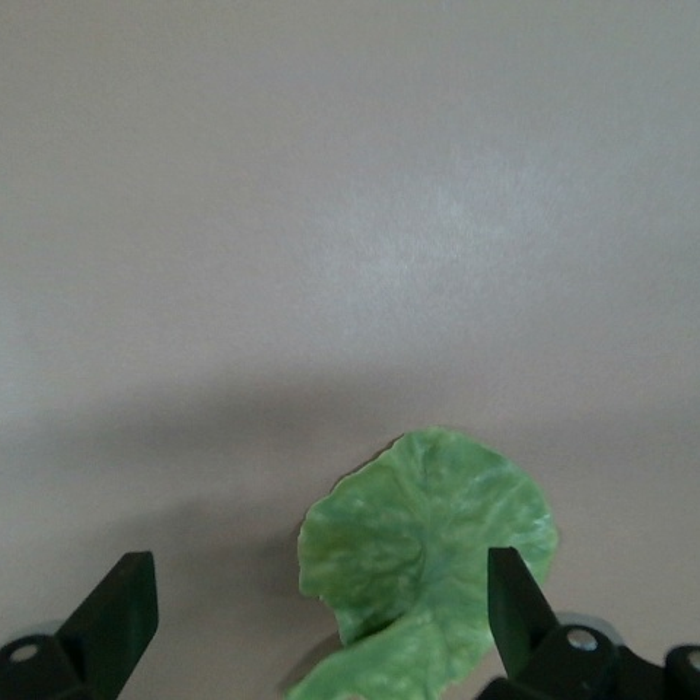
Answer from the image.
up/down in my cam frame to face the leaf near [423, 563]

down

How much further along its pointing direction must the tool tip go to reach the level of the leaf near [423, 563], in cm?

8.7 cm

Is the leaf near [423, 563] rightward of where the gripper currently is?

yes

